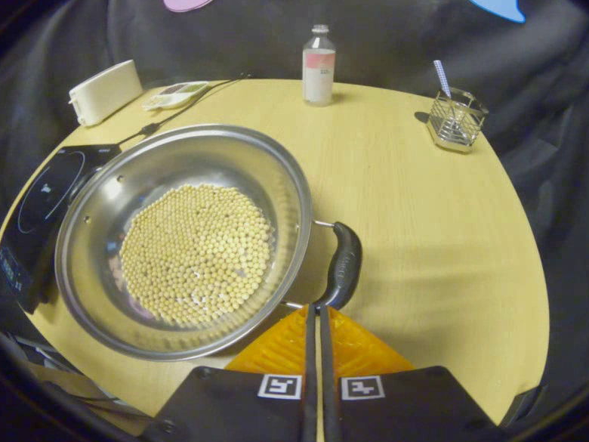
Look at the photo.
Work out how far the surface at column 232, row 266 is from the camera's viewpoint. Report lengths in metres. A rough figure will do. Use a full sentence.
In camera coordinates, the surface at column 232, row 266 has a depth of 0.23 m.
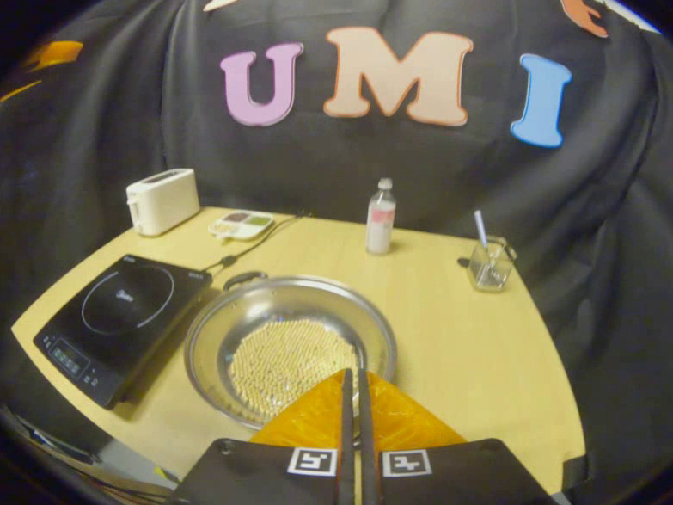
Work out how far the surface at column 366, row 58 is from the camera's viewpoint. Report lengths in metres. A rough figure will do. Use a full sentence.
In camera coordinates, the surface at column 366, row 58 has a depth of 0.55 m.
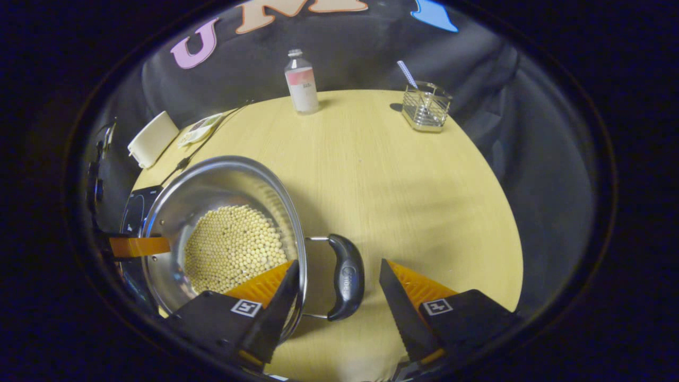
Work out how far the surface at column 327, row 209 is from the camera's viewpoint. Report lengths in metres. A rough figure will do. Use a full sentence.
In camera coordinates, the surface at column 327, row 209 has a depth of 0.22 m.
